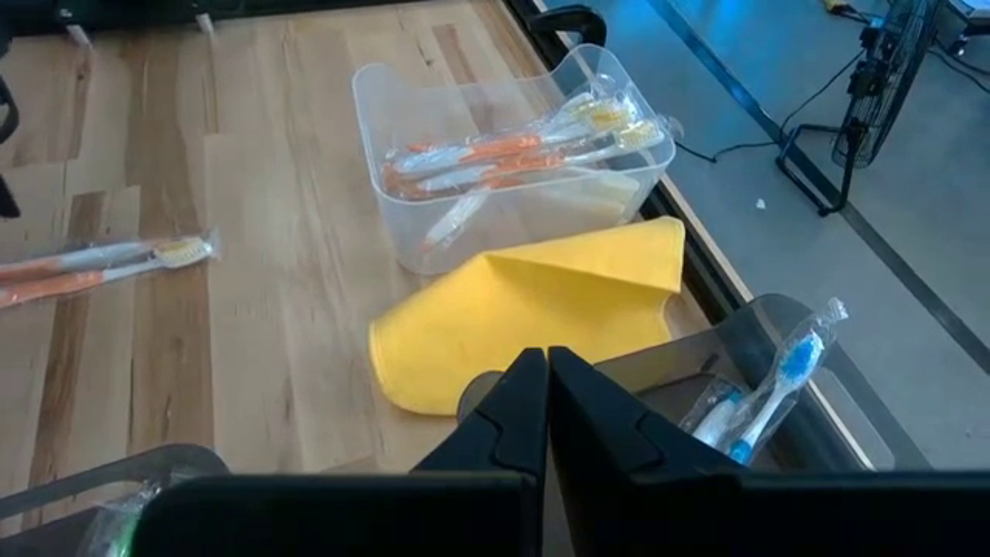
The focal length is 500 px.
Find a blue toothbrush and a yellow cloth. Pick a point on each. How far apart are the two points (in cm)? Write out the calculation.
Blue toothbrush: at (798, 364), depth ~ 24.4 cm
Yellow cloth: at (576, 291), depth ~ 32.7 cm
Difference across the image ~ 10.3 cm
Depth difference = 32.7 - 24.4 = 8.3 cm
Straight-line distance = sqrt(difference across the image**2 + depth difference**2) = sqrt(10.3**2 + 8.3**2) = 13.2 cm
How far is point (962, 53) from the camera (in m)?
2.455
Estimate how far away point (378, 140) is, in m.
0.384
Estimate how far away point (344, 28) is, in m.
0.515
